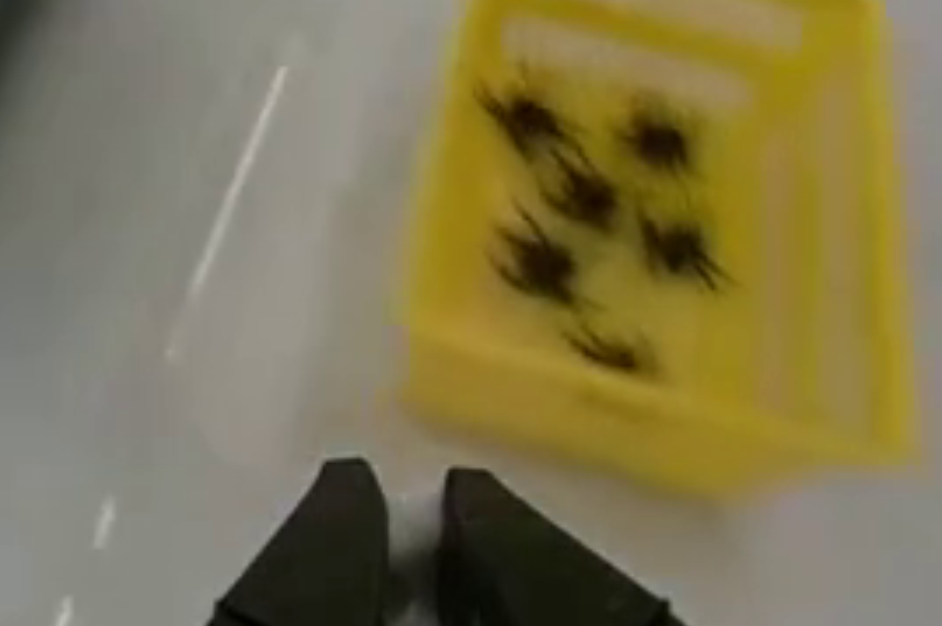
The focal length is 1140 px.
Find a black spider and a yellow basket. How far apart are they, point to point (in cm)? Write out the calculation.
Black spider: at (534, 264), depth ≈ 30.9 cm
Yellow basket: at (698, 50), depth ≈ 33.3 cm
Offset in the image plane ≈ 8.4 cm
Depth offset = 33.3 − 30.9 = 2.4 cm
Total distance = √(offset in the image plane² + depth offset²) = √(8.4² + 2.4²) = 8.7 cm
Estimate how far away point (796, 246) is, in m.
0.301
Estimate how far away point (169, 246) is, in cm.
29.9
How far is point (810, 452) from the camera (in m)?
0.237
